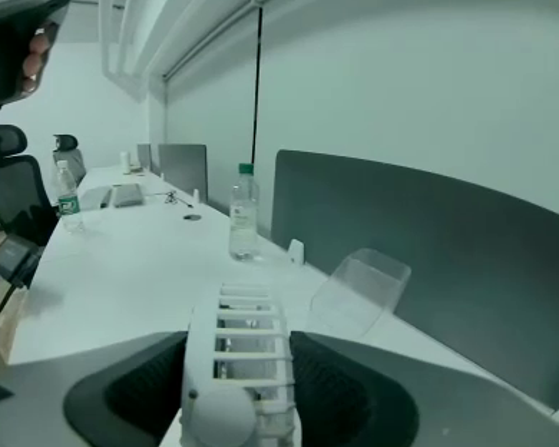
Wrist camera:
Operator: How far does pixel [136, 351] lie from the point of view of this shot? A rough figure will do. Spell it out.
Robot: fifty-nine millimetres
Operator: Of pixel [102, 179] and pixel [283, 238], which sits deeper in the scene?
Robot: pixel [102, 179]
Operator: How much distance separates the camera from pixel [106, 258]? A rough figure will do. Spell it out.
Robot: four hundred ten millimetres
Operator: Pick the farther one: pixel [290, 96] or pixel [164, 315].
Robot: pixel [290, 96]
